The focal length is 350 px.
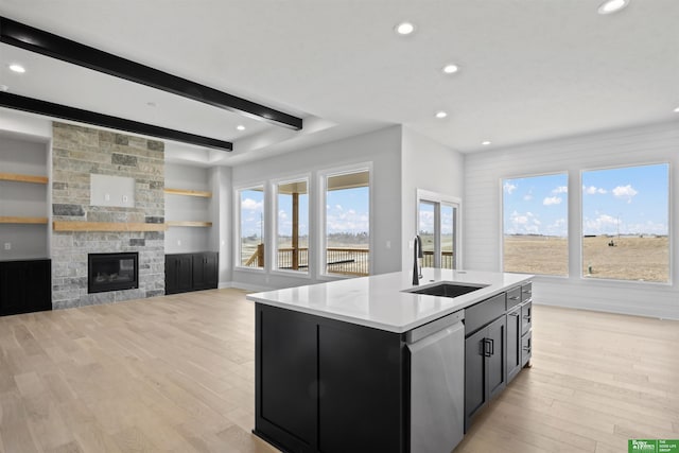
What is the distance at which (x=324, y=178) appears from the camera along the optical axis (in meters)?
6.65

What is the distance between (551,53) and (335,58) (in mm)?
2022

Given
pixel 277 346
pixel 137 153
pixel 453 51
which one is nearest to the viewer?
pixel 277 346

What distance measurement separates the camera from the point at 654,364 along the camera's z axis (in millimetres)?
3469

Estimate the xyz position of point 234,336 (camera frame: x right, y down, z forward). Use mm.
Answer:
(-1310, 1383, 4414)

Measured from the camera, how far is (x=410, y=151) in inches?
224

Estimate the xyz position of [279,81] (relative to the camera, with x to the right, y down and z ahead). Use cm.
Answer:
(-68, -165, 399)

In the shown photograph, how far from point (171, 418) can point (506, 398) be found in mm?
2515

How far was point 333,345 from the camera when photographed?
185cm

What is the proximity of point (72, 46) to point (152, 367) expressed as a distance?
318cm

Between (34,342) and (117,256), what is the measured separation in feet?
8.98

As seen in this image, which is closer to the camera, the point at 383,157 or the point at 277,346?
the point at 277,346

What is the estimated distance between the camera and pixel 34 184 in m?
6.51

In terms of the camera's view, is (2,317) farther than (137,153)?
No

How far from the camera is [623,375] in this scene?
3215 millimetres

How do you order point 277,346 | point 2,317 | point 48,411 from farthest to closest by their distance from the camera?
point 2,317
point 48,411
point 277,346

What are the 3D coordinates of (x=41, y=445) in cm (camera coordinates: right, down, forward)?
(-184, 135, 218)

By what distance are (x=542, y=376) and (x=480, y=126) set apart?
3.78 metres

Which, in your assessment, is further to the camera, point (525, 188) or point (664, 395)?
point (525, 188)

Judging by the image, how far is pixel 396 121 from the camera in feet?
17.5

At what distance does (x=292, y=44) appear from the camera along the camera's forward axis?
320cm

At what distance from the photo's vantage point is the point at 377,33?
3.01m

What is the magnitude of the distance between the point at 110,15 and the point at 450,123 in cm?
437
